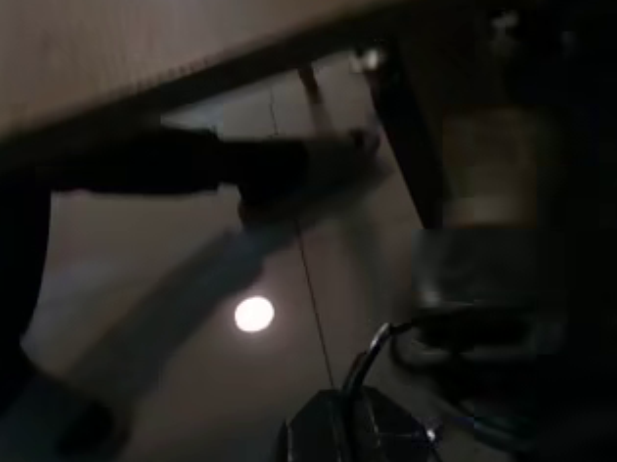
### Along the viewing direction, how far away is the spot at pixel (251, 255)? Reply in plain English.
The camera sees the spot at pixel (251, 255) at a depth of 1.261 metres.

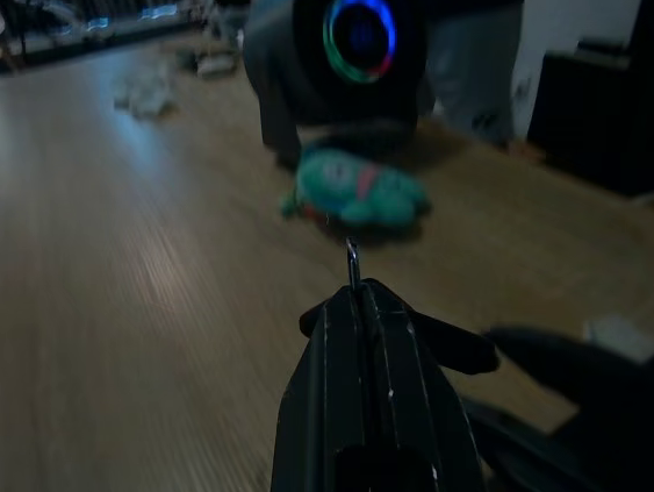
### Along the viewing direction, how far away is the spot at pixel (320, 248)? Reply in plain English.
The camera sees the spot at pixel (320, 248) at a depth of 0.344 metres.

